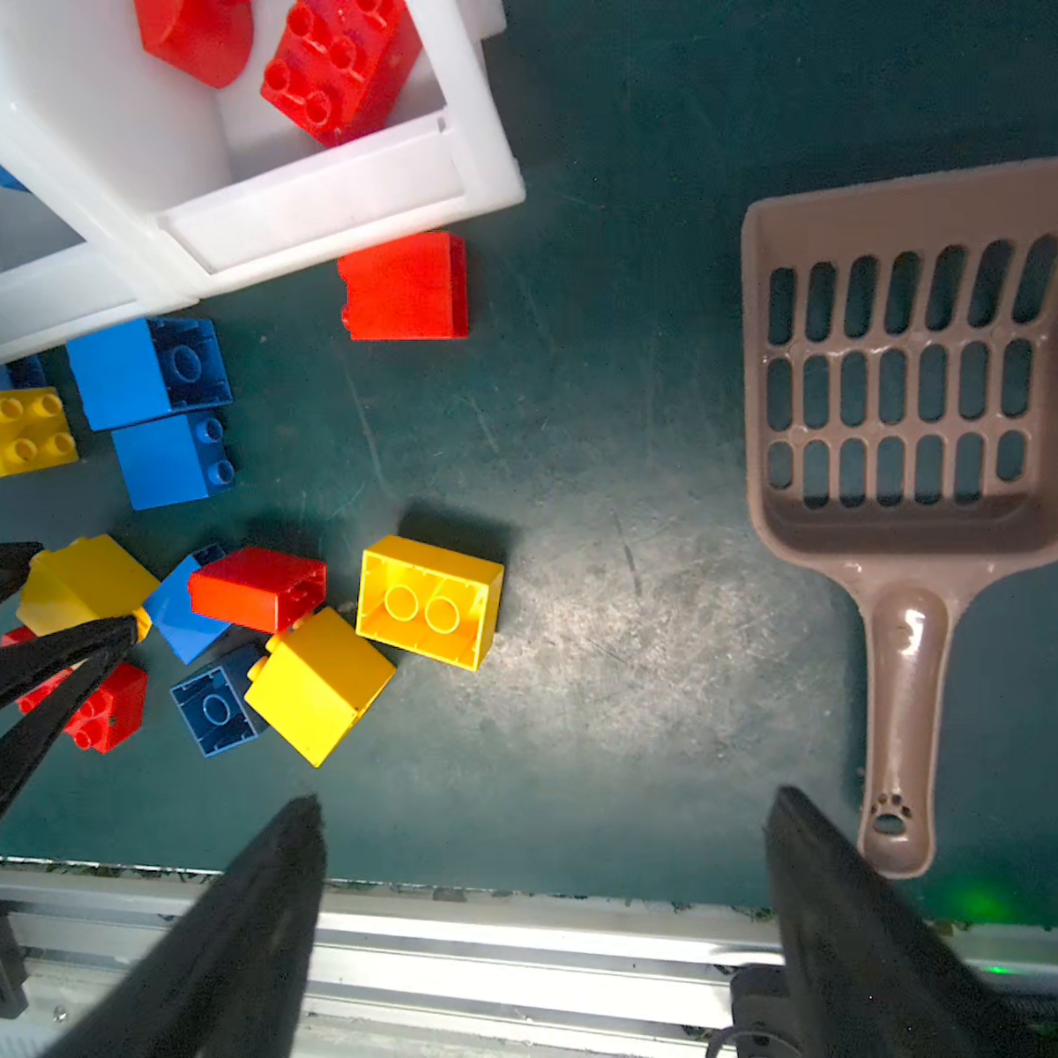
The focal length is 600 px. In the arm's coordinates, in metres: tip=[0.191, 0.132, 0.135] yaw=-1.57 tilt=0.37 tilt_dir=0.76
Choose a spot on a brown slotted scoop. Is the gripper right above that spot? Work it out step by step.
Brown slotted scoop: at (935, 295)
Going straight down, the gripper lands at: (615, 566)
Gap right in the image: about 0.091 m
Gap up in the image: about 0.085 m
Image right, in the arm's axes = (cos(yaw), sin(yaw)) = (cos(-1.57), sin(-1.57)) = (0.001, -1.000)
Image up, in the arm's axes = (-sin(yaw), cos(yaw)) = (1.000, 0.001)
Move = gap right * image right + gap up * image up = 0.091 * (0.001, -1.000) + 0.085 * (1.000, 0.001) = (0.085, -0.091) m
Target = tip + move = (0.191, 0.132) + (0.085, -0.091) = (0.276, 0.041) m
Distance to move = sqrt(0.085^2 + (-0.091)^2) = 0.125 m
Lined up (within 0.02 m)? 0.125 >= 0.02, so no
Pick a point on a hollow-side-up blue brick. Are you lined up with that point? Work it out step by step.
Hollow-side-up blue brick: at (148, 368)
Going straight down, the gripper lands at: (615, 566)
Gap right in the image: about -0.165 m
Gap up in the image: about 0.065 m
Image right, in the arm's axes = (cos(yaw), sin(yaw)) = (cos(-1.57), sin(-1.57)) = (0.001, -1.000)
Image up, in the arm's axes = (-sin(yaw), cos(yaw)) = (1.000, 0.001)
Move = gap right * image right + gap up * image up = -0.165 * (0.001, -1.000) + 0.065 * (1.000, 0.001) = (0.065, 0.165) m
Target = tip + move = (0.191, 0.132) + (0.065, 0.165) = (0.256, 0.297) m
Distance to move = sqrt(0.065^2 + 0.165^2) = 0.177 m
Lined up (within 0.02 m)? 0.177 >= 0.02, so no
